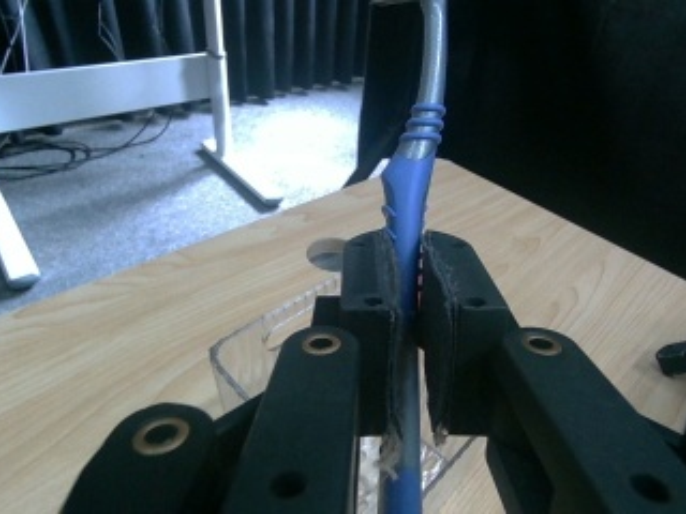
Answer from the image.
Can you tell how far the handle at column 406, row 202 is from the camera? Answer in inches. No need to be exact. 4 inches
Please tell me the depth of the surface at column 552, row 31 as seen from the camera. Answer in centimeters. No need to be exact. 120 centimeters
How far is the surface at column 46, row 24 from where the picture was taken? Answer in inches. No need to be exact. 63 inches
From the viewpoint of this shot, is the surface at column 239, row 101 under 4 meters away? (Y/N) Y
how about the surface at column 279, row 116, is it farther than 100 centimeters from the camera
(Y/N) Y
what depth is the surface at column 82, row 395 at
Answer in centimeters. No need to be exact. 29 centimeters
